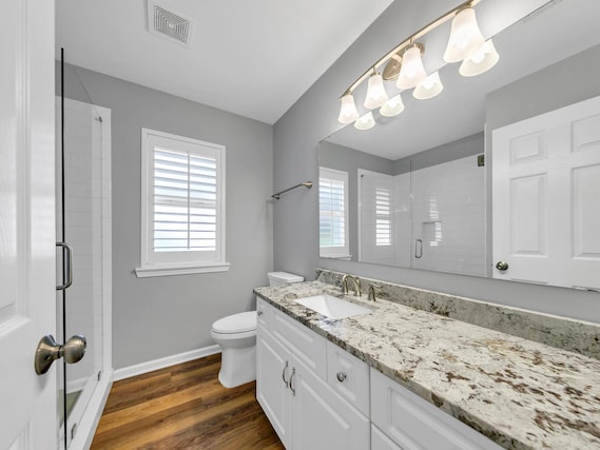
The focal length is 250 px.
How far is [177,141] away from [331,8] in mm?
1593

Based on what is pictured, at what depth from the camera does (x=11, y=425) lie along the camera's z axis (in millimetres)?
349

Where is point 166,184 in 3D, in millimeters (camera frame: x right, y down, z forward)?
(-1189, -355, 2142)

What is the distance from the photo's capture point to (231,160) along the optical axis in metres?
2.48

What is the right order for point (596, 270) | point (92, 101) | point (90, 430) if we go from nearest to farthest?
point (596, 270), point (90, 430), point (92, 101)

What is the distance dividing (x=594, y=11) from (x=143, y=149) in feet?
8.45

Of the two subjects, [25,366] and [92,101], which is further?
[92,101]

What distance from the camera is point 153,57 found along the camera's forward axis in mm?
1758

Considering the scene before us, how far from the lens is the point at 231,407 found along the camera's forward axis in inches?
64.4

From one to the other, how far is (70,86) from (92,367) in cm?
183

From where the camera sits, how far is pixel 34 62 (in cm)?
45

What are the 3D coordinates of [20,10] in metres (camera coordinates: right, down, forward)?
(-0.48, -0.37, 0.41)

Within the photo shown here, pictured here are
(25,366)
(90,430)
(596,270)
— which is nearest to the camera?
(25,366)

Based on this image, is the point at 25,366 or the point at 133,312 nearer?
the point at 25,366

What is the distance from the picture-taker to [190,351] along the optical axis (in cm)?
222

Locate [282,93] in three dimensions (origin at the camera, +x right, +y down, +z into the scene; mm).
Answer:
(-167, -1181, 2193)

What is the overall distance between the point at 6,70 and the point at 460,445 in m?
1.11

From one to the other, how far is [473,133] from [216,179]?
205 centimetres

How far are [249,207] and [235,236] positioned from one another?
344 millimetres

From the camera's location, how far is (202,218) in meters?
2.31

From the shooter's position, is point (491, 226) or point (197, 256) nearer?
point (491, 226)

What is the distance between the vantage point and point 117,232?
1.95m

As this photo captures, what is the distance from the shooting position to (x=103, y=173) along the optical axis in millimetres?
1899
